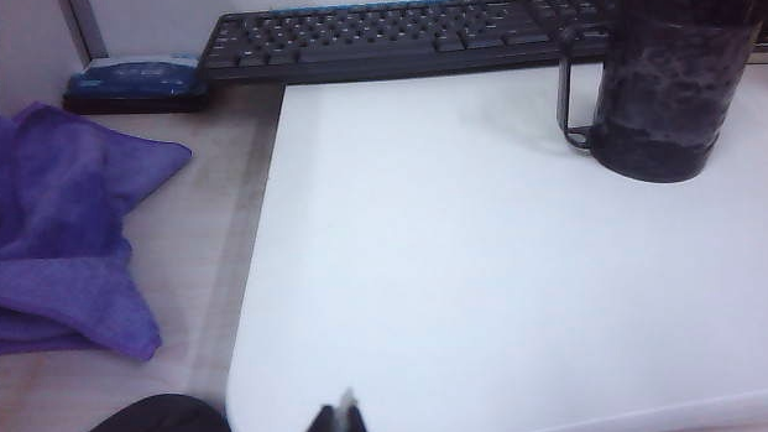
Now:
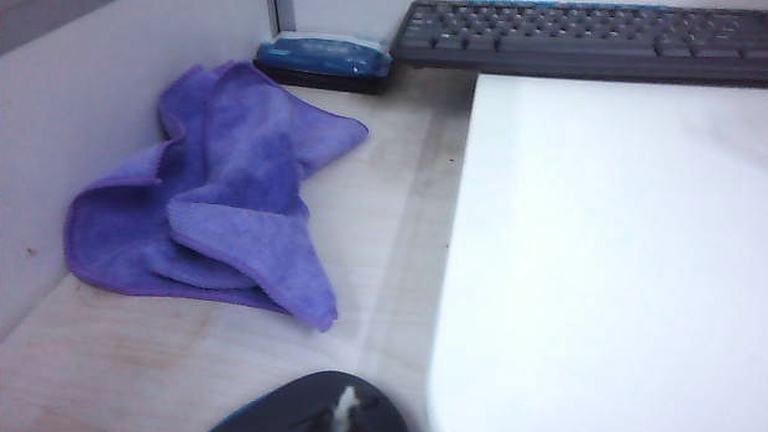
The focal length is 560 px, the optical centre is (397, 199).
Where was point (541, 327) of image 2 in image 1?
[324, 320]
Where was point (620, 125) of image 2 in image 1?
[407, 121]
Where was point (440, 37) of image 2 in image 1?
[244, 55]
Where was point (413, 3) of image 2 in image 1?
[220, 18]
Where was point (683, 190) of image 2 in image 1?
[452, 174]
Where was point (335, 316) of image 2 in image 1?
[159, 343]
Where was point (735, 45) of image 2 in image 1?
[500, 33]
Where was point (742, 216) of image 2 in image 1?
[496, 190]
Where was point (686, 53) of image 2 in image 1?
[460, 47]
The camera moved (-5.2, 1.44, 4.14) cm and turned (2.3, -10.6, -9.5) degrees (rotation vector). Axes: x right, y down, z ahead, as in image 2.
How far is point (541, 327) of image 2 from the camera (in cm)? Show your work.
Match in image 1: (324, 320)
Lens distortion: small
With the camera's turn undone = (324, 320) rotated by (-2.3, 10.6, 9.5) degrees = (407, 337)
Disparity in x = 407 - 541 = -134 px
Pixels from centre = 407 - 397 = 10 px
Depth = (focal length * move right - pixels from centre * move ahead) / disparity = (560 * (-5.2) - 10 * 4.14) / (-134) = (-2912 - 41.4) / (-134) = -2953.4 / (-134) = 22.0 cm
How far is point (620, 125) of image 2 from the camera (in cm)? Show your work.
Match in image 1: (407, 121)
Lens distortion: small
With the camera's turn undone = (407, 121) rotated by (-2.3, 10.6, 9.5) degrees = (523, 154)
Disparity in x = 523 - 620 = -97 px
Pixels from centre = 523 - 397 = 126 px
Depth = (focal length * move right - pixels from centre * move ahead) / disparity = (560 * (-5.2) - 126 * 4.14) / (-97) = (-2912 - 521.64) / (-97) = -3433.64 / (-97) = 35.4 cm
